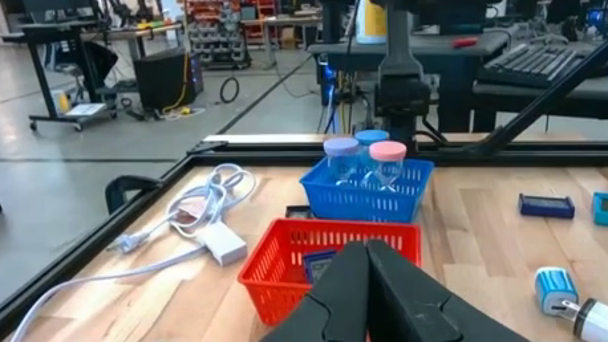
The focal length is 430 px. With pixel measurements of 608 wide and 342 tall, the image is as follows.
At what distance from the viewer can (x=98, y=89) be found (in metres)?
4.37

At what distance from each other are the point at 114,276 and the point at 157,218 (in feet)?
0.46

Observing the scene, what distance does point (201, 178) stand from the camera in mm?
722

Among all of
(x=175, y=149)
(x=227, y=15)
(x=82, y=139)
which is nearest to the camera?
(x=175, y=149)

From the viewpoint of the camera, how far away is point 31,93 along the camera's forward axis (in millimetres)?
5446

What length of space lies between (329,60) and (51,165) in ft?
9.95

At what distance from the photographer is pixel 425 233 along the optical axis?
0.52m

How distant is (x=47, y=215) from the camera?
2.59 m

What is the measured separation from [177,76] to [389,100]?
4.14 metres

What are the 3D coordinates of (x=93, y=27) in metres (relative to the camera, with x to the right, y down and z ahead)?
(-1.863, -1.278, 3.933)

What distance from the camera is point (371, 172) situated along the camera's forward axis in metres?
0.55

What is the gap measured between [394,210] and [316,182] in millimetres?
113

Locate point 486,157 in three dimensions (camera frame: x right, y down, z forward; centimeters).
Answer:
(30.1, -2.3, 69.3)

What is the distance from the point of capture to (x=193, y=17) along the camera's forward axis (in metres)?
4.97

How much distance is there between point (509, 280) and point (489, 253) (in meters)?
0.05

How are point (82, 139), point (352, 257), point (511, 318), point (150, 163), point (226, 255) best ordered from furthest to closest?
point (82, 139) > point (150, 163) > point (226, 255) > point (511, 318) > point (352, 257)

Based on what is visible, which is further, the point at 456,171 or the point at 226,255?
the point at 456,171

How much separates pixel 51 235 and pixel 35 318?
2232 millimetres

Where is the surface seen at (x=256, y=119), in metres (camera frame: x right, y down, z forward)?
(-0.403, -0.442, 3.786)

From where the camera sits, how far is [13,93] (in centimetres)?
543.3

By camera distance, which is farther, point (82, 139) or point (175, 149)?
point (82, 139)

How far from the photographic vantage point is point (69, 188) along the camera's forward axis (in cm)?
294.8

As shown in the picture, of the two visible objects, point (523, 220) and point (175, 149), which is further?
point (175, 149)
